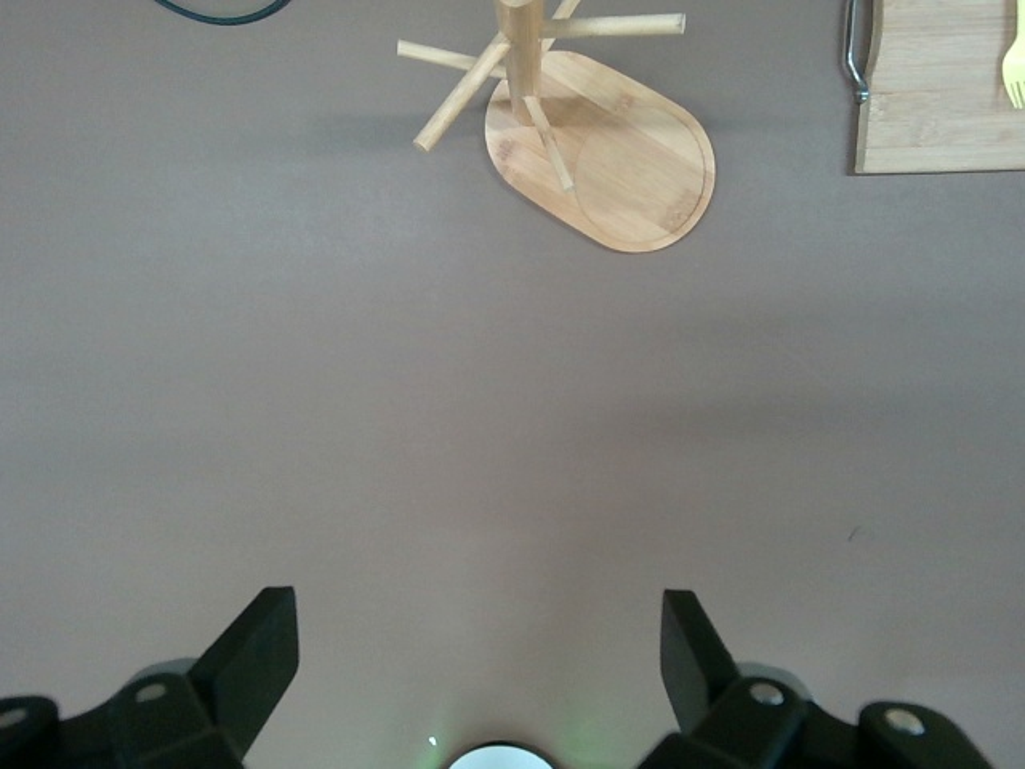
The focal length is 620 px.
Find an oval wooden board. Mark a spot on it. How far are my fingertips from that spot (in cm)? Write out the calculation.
Where the fingertips would meet: at (478, 626), depth ≈ 16.4 cm
Oval wooden board: at (638, 156), depth ≈ 56.1 cm
Ahead = object depth - fingertip depth = 56.1 - 16.4 = 39.7 cm
Right of the fingertips ≈ 12.0 cm
Down from the fingertips ≈ -27.5 cm
Distance = √(ahead² + right² + down²) = √(39.7² + 12.0² + (-27.5)²) = 49.8 cm
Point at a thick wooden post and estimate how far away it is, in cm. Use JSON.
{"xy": [521, 32], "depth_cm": 32.1}
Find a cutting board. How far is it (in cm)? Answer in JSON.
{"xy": [937, 112], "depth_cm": 54.2}
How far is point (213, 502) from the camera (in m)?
0.656
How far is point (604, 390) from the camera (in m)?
0.620
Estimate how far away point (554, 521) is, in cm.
65.1
